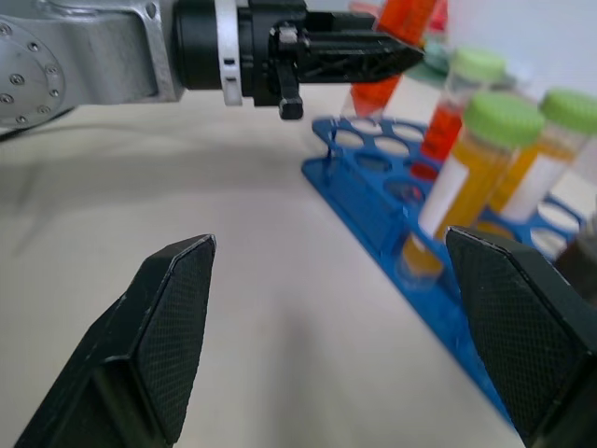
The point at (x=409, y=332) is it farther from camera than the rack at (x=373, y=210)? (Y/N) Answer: N
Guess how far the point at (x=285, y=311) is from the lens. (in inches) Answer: 8.0 inches
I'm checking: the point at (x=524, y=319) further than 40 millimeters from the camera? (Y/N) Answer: Y
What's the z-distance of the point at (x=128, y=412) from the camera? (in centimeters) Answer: 6.0 centimeters
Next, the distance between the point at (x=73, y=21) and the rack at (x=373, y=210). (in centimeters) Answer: 18.8 centimeters
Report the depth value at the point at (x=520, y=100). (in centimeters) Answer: 17.7 centimeters
